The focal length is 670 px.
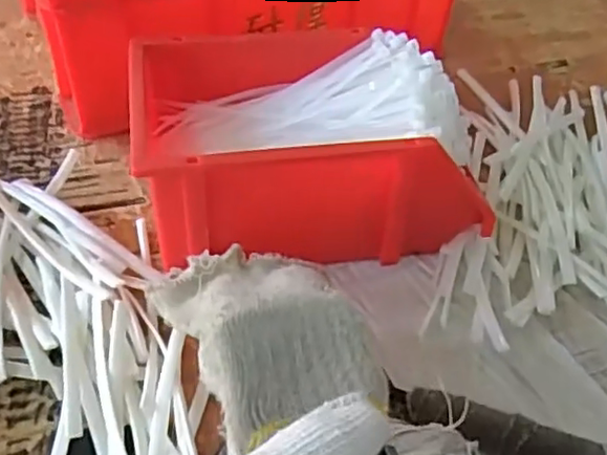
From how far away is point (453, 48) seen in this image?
756mm

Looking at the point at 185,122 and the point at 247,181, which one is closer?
the point at 247,181

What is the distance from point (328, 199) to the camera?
454 millimetres

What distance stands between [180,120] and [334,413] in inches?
14.23

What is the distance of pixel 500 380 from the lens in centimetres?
43.6

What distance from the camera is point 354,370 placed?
11.96 inches

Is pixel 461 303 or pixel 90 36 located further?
pixel 90 36

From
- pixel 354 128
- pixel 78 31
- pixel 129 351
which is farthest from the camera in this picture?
pixel 78 31

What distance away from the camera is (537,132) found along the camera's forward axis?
597 millimetres

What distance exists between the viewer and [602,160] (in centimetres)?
60.2

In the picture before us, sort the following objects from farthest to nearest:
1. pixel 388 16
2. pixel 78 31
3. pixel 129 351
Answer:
pixel 388 16 → pixel 78 31 → pixel 129 351

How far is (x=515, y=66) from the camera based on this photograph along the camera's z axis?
0.74 metres

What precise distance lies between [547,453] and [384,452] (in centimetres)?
21.8

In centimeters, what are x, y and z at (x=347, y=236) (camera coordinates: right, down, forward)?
(3.2, 0.6, 48.1)

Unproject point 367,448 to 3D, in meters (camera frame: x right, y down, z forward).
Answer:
(0.018, 0.064, 0.193)

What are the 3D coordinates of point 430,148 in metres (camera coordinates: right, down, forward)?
(0.081, -0.051, 0.429)

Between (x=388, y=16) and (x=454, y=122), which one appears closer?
(x=454, y=122)

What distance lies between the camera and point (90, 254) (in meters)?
0.47

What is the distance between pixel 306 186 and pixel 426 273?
120mm

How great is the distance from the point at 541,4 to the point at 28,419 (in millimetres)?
762

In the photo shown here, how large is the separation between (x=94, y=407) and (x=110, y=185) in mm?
221

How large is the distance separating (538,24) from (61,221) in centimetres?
61.2

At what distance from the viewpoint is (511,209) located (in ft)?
1.74
